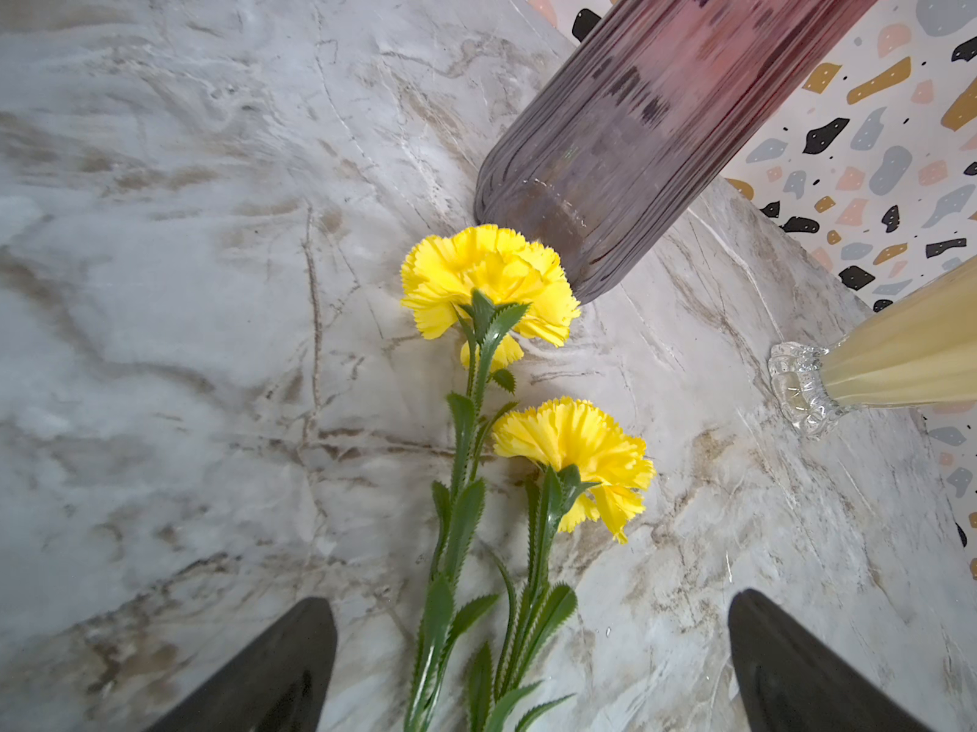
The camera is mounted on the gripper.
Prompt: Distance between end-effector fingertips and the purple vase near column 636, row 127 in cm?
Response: ~17.3 centimeters

